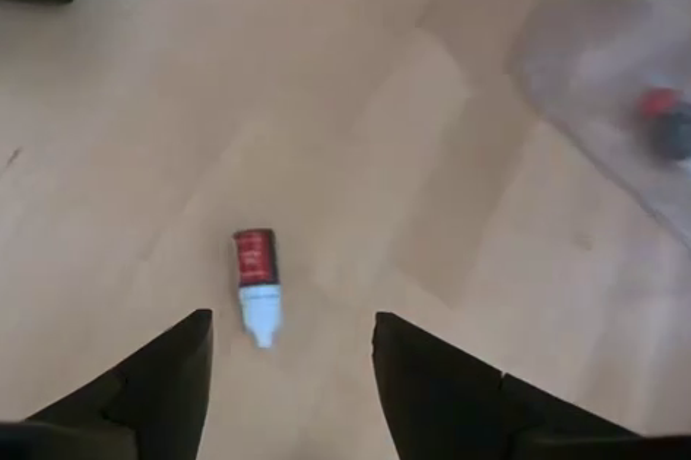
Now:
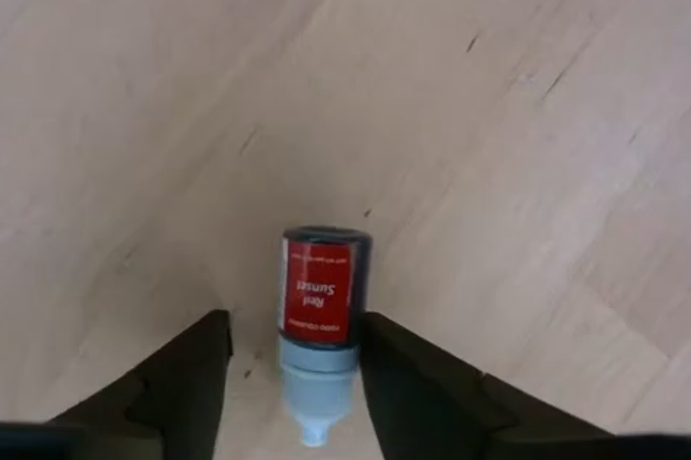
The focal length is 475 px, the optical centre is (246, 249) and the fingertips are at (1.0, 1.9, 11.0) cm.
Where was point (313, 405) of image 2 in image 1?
[259, 319]
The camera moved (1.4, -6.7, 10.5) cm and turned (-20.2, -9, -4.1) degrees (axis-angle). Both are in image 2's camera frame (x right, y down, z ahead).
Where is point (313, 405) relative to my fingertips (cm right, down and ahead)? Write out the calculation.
Same point in image 1: (259, 319)
Lens distortion: small
With the camera's turn undone = (259, 319) rotated by (20.2, 9, 4.1) degrees = (337, 153)
Disparity in y = 153 - 405 = -252 px
Pixels from centre = 153 - 249 = -96 px
Depth = (focal length · move down - pixels from centre · move ahead) / disparity = (475 · (-6.7) - (-96) · 10.5) / (-252) = (-3182.5 - (-1008)) / (-252) = -2174.5 / (-252) = 8.6 cm
Right of the camera = (x - centre x) · depth / focal length = (313 - 246) · 8.6 / 475 = 1.2 cm
Down from the camera = (y - centre y) · depth / focal length = (405 - 249) · 8.6 / 475 = 2.8 cm
From the fingertips = (right, down, depth) - fingertips = (1.2, 2.8, 8.6) - (1.0, 1.9, 11.0) = (0.2, 0.9, -2.4) cm
Is that point where the fingertips would close? maybe
